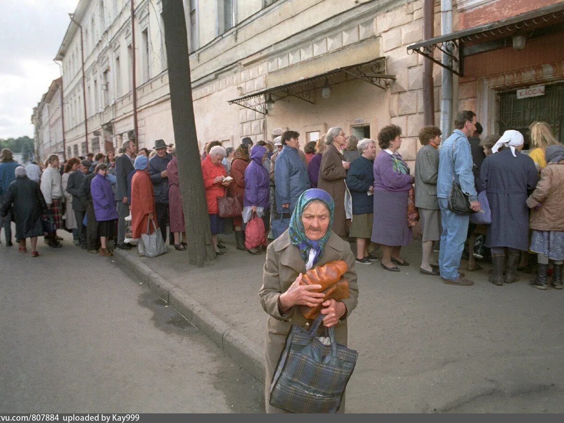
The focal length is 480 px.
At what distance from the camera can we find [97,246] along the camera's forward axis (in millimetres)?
9949

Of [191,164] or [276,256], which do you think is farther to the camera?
[191,164]

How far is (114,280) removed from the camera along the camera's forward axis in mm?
7666

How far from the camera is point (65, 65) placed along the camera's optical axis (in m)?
49.2

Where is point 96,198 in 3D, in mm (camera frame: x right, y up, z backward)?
(-3628, 259, -9358)

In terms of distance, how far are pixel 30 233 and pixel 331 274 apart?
874 cm

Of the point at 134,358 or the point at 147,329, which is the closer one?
the point at 134,358

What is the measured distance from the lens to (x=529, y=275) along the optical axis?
6431 millimetres

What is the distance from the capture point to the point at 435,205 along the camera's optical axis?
6.29 m

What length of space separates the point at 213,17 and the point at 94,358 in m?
14.1

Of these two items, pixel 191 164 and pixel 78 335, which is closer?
pixel 78 335

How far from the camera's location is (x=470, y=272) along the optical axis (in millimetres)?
6686

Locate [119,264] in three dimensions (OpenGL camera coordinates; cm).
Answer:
(-304, -98, -895)

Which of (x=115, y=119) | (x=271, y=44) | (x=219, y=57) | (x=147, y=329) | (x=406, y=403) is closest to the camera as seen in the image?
(x=406, y=403)

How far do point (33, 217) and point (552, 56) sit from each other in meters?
9.42

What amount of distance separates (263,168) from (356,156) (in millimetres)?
1592

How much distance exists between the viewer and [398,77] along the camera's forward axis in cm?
932

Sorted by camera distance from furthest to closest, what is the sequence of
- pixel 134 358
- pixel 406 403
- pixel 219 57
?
1. pixel 219 57
2. pixel 134 358
3. pixel 406 403

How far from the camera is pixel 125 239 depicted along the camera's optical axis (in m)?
9.43

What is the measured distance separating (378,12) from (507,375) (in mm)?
7994

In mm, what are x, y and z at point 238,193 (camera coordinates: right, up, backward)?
(-801, 325, -8770)

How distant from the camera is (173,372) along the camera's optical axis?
420 cm

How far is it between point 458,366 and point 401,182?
3.24 m
